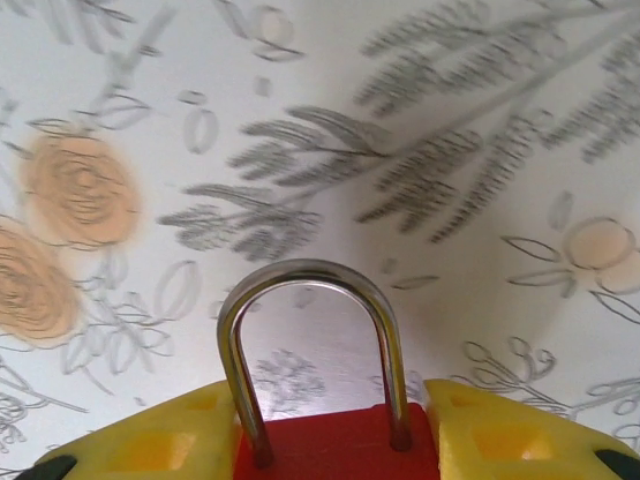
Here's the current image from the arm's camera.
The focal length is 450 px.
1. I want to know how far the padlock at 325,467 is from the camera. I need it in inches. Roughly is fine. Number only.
3
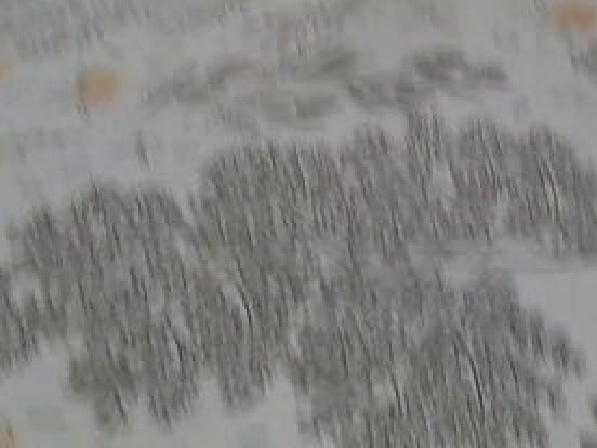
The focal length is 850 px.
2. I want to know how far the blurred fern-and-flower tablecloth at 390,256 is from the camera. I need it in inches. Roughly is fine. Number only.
8
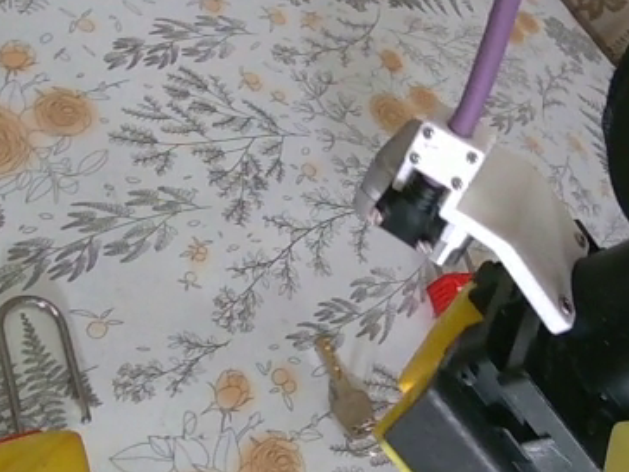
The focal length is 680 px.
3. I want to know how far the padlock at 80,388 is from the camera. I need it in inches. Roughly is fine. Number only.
11
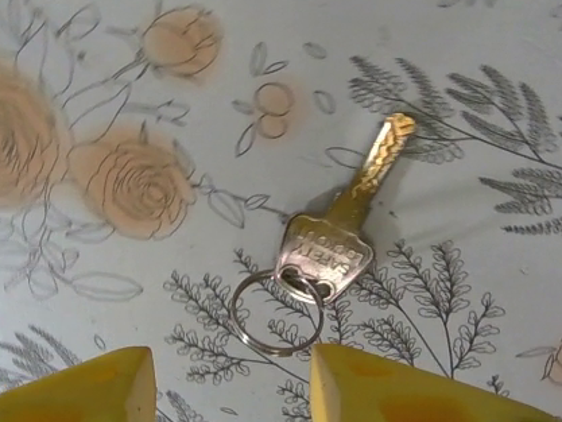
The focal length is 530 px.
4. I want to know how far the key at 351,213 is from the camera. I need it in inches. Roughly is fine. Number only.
5
